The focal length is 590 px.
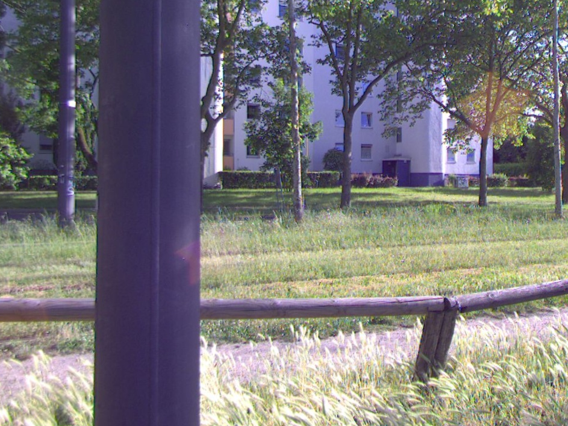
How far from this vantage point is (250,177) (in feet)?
140

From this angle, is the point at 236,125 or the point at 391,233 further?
the point at 236,125

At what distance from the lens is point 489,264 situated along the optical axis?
841 cm

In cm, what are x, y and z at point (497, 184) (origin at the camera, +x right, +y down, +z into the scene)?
(1710, -209, 4572)

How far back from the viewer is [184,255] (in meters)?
10.1

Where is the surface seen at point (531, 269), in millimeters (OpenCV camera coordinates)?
(3456, 782, 7937)

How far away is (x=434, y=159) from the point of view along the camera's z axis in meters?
50.6

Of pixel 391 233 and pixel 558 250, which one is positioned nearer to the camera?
pixel 558 250

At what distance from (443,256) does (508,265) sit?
129cm

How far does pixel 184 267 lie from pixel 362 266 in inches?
96.0

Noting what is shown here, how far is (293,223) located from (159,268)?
6.97 m

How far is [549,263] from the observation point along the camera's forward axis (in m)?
8.54

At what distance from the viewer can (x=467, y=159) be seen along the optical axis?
57.7 metres

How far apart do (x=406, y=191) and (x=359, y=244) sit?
83.6ft

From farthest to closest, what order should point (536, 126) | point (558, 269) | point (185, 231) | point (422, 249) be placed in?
point (536, 126) → point (185, 231) → point (422, 249) → point (558, 269)

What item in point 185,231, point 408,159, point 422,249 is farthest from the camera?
point 408,159

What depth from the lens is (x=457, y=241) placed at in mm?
11763

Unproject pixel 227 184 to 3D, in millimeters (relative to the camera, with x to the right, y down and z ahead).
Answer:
(-3322, -1737, 37781)

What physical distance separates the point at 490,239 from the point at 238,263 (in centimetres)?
582

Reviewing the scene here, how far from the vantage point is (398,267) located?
8636 mm

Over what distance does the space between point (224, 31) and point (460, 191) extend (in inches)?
900

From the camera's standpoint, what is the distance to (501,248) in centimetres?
967

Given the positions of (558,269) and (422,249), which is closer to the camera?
(558,269)
